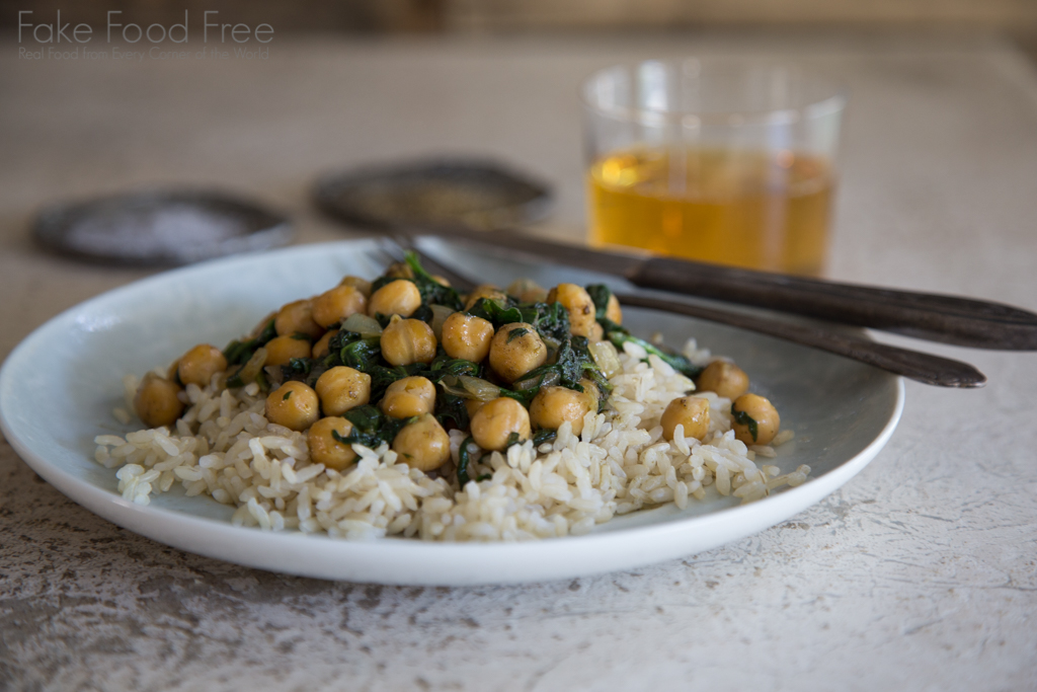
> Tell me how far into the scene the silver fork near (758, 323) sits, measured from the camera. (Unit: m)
0.418 meters
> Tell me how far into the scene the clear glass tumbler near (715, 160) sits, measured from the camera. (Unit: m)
0.510 meters
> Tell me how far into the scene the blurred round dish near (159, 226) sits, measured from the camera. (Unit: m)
0.574 meters
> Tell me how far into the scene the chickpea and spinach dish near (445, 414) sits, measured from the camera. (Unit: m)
0.373 meters
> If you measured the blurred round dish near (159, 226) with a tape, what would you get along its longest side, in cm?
10.2 centimeters
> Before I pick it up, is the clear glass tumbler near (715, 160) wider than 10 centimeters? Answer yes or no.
no
